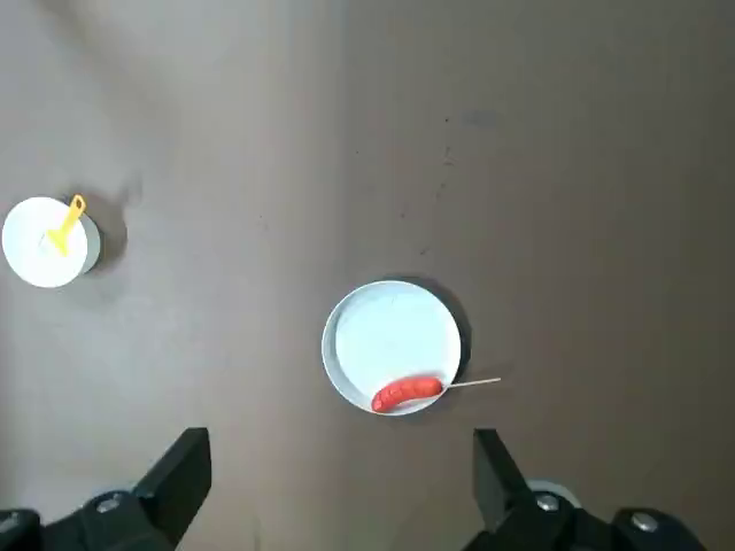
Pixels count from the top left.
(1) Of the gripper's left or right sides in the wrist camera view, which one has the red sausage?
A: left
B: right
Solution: B: right
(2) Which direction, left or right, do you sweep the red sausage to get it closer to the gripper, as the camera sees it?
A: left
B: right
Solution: A: left
